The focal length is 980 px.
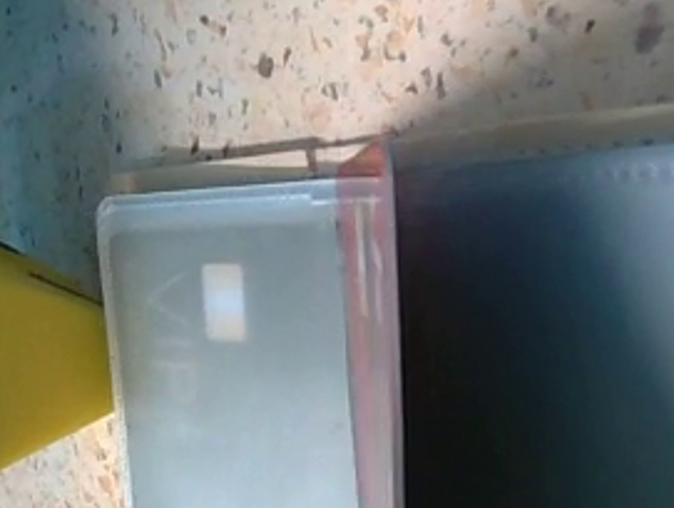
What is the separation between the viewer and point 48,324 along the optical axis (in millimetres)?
160

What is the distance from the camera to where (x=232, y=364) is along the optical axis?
138 mm

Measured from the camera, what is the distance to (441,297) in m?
0.10

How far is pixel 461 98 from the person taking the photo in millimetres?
111

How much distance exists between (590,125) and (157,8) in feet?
0.29

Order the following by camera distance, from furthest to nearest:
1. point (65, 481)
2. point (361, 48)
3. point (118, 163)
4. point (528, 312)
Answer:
1. point (65, 481)
2. point (118, 163)
3. point (361, 48)
4. point (528, 312)

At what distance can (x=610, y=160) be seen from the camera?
8.2 centimetres

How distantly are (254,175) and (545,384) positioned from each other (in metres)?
0.07

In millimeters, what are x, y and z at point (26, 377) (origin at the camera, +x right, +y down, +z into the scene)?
(-50, 20, 158)

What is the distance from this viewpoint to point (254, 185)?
0.437 feet

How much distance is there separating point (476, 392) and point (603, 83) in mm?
33

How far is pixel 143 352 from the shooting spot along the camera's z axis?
15.8 centimetres

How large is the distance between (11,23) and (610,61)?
15.1cm

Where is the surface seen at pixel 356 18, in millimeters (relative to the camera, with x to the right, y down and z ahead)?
(3, -29, 124)

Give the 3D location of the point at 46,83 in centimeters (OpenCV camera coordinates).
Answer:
(-5.8, -3.4, 19.9)

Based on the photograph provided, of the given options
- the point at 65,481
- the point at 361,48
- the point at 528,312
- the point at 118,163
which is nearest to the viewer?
the point at 528,312

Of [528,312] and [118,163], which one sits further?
[118,163]

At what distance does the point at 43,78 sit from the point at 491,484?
14.0 centimetres

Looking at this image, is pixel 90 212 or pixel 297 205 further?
pixel 90 212

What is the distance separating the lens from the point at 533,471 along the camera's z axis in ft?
0.30

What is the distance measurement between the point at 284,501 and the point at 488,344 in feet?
0.16

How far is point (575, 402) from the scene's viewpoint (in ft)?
0.29

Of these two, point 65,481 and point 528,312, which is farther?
point 65,481
